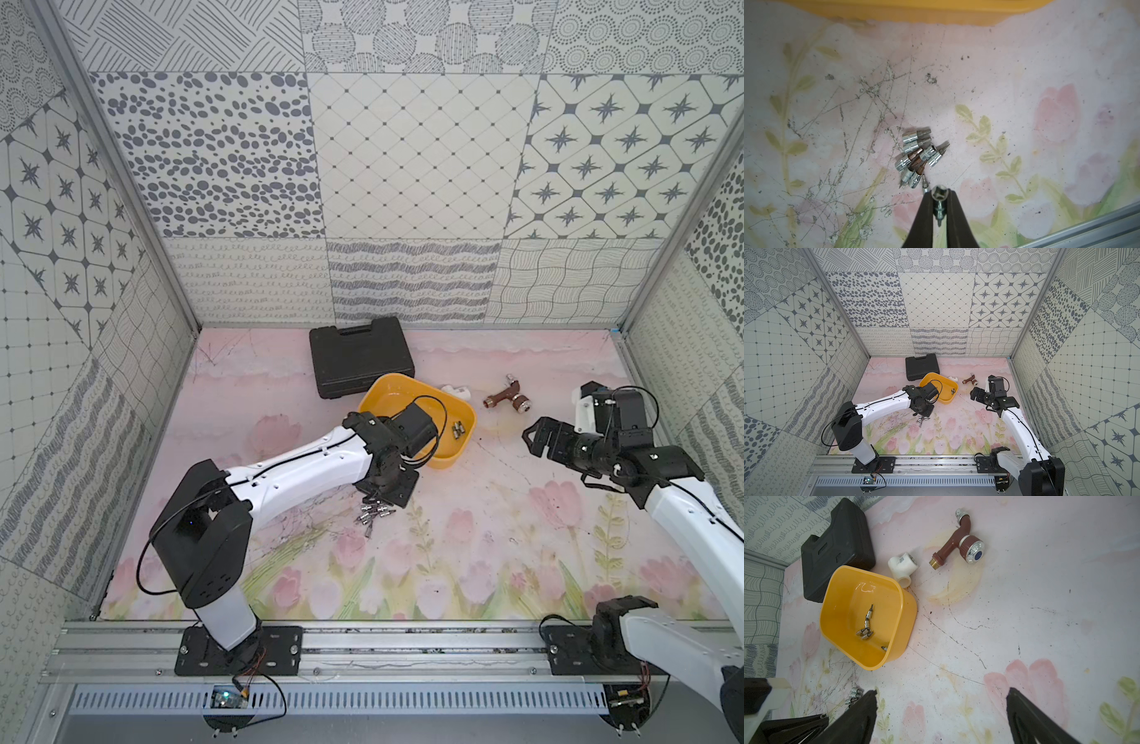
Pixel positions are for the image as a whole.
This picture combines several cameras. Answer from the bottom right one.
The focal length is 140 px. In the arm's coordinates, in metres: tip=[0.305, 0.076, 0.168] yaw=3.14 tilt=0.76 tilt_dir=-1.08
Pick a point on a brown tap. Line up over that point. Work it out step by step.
Brown tap: at (960, 543)
Where the gripper would land: (978, 667)
Error right in the image ≈ -0.016 m
Error up in the image ≈ 0.195 m
Image right, in the arm's axes = (cos(yaw), sin(yaw)) = (cos(3.14), sin(3.14)) = (-1.000, 0.002)
Image up, in the arm's axes = (-sin(yaw), cos(yaw)) = (-0.002, -1.000)
Move = error right × image right + error up × image up = -0.016 × (-1.000, 0.002) + 0.195 × (-0.002, -1.000) = (0.016, -0.195) m
Goal = tip + move = (0.305, 0.076) + (0.016, -0.195) = (0.321, -0.119) m
Distance to move = √(0.016² + (-0.195)²) = 0.196 m
Lined up before the move (within 0.02 m)? 0.196 ≥ 0.02, so no
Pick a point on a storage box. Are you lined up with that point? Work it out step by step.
Storage box: at (909, 616)
Where the gripper would land: (978, 667)
Error right in the image ≈ -0.119 m
Error up in the image ≈ 0.083 m
Image right, in the arm's axes = (cos(yaw), sin(yaw)) = (cos(3.14), sin(3.14)) = (-1.000, 0.002)
Image up, in the arm's axes = (-sin(yaw), cos(yaw)) = (-0.002, -1.000)
Move = error right × image right + error up × image up = -0.119 × (-1.000, 0.002) + 0.083 × (-0.002, -1.000) = (0.119, -0.083) m
Goal = tip + move = (0.305, 0.076) + (0.119, -0.083) = (0.424, -0.007) m
Distance to move = √(0.119² + (-0.083)²) = 0.145 m
Lined up (within 0.02 m)? 0.145 ≥ 0.02, so no
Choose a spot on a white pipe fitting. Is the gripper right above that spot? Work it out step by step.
White pipe fitting: at (902, 569)
Where the gripper would land: (978, 667)
Error right in the image ≈ -0.139 m
Error up in the image ≈ 0.178 m
Image right, in the arm's axes = (cos(yaw), sin(yaw)) = (cos(3.14), sin(3.14)) = (-1.000, 0.002)
Image up, in the arm's axes = (-sin(yaw), cos(yaw)) = (-0.002, -1.000)
Move = error right × image right + error up × image up = -0.139 × (-1.000, 0.002) + 0.178 × (-0.002, -1.000) = (0.139, -0.178) m
Goal = tip + move = (0.305, 0.076) + (0.139, -0.178) = (0.444, -0.102) m
Distance to move = √(0.139² + (-0.178)²) = 0.226 m
Lined up (within 0.02 m)? 0.226 ≥ 0.02, so no
